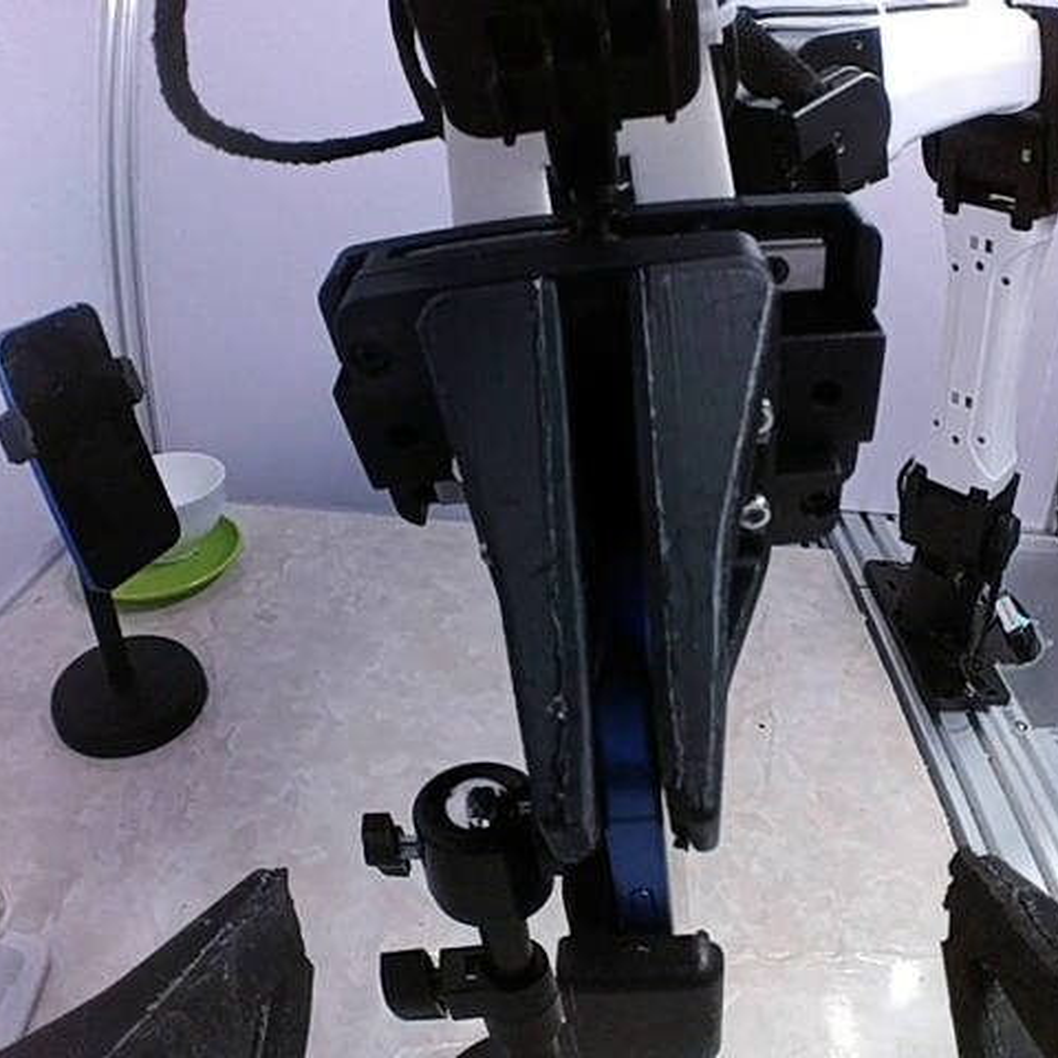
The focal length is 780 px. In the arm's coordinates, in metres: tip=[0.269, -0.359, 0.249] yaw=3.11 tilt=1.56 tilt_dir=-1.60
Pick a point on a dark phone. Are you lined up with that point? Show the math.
Dark phone: pixel (62, 375)
Going straight down, the gripper lands at: (624, 915)
Gap right in the picture ≈ -0.283 m
Gap up in the picture ≈ 0.265 m
Picture right, in the arm's axes = (cos(yaw), sin(yaw)) = (cos(3.11), sin(3.11)) = (-1.000, 0.032)
Picture up, in the arm's axes = (-sin(yaw), cos(yaw)) = (-0.032, -1.000)
Move = gap right × picture right + gap up × picture up = -0.283 × (-1.000, 0.032) + 0.265 × (-0.032, -1.000) = (0.275, -0.274) m
Target = tip + move = (0.269, -0.359) + (0.275, -0.274) = (0.544, -0.633) m
Distance to move = √(0.275² + (-0.274)²) = 0.388 m
Lined up (within 0.02 m)? 0.388 ≥ 0.02, so no
